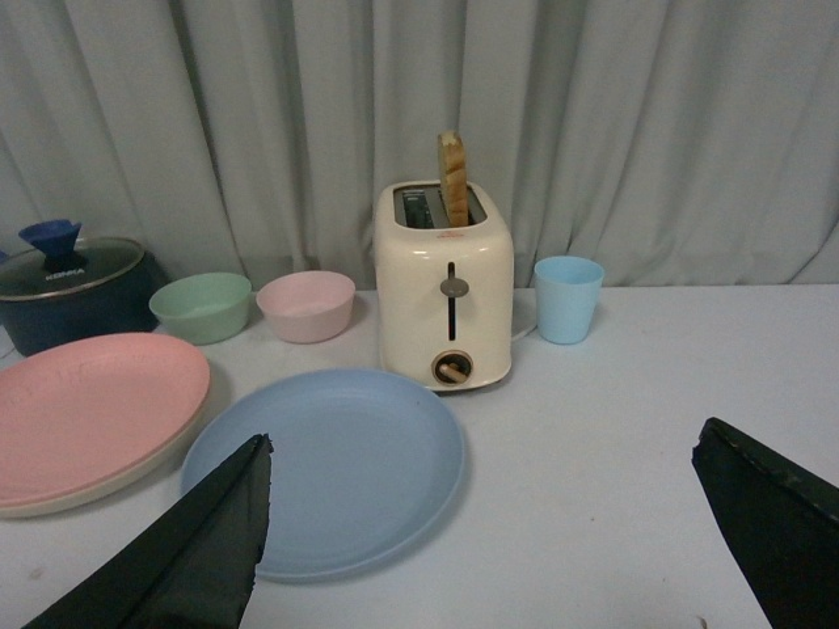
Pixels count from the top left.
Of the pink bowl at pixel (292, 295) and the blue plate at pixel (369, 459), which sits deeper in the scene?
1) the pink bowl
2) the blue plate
1)
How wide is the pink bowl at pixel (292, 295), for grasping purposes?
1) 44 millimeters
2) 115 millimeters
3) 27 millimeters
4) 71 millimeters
2)
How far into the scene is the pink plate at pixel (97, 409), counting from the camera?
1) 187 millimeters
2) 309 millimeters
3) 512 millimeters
3)
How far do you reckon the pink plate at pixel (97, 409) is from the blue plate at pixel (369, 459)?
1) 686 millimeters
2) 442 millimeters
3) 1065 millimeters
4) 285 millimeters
4)
